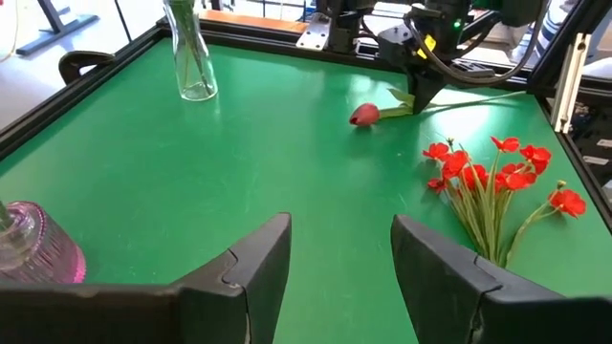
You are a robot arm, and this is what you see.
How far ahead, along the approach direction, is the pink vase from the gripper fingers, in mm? 99 millimetres
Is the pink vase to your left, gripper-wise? yep
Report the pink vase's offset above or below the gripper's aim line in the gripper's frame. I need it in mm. down: 80 millimetres
